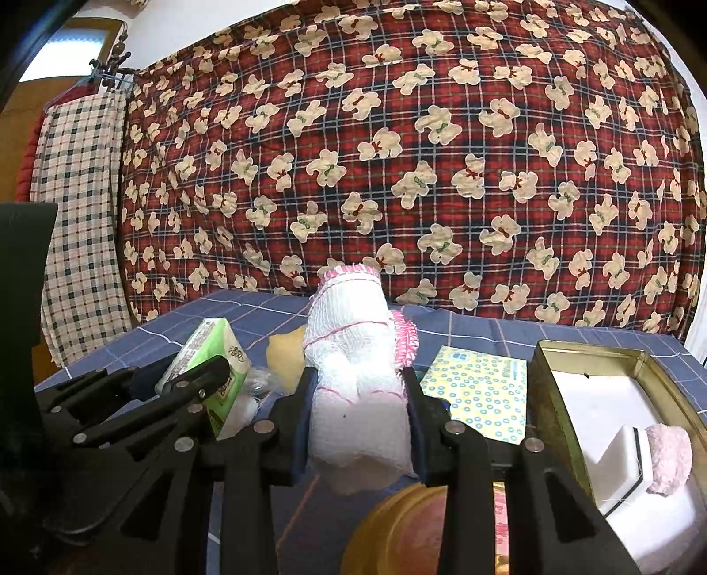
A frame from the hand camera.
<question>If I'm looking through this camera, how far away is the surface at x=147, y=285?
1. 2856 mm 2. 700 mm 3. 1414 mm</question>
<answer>2</answer>
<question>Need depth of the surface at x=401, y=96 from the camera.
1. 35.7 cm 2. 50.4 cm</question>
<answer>1</answer>
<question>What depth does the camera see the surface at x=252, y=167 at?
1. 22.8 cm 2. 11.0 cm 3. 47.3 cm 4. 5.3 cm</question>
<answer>3</answer>
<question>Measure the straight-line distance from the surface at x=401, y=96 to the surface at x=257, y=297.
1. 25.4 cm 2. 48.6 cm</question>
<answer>2</answer>
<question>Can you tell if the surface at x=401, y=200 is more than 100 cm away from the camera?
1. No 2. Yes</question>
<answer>1</answer>
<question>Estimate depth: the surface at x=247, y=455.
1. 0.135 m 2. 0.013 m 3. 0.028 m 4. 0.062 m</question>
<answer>4</answer>
